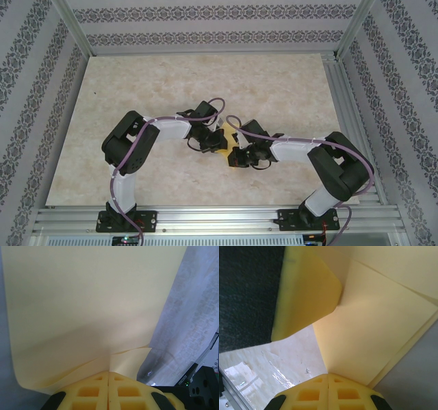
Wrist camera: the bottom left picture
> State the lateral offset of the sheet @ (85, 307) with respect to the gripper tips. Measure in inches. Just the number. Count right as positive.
-0.4
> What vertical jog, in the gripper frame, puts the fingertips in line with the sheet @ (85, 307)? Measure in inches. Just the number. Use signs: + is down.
-2.2
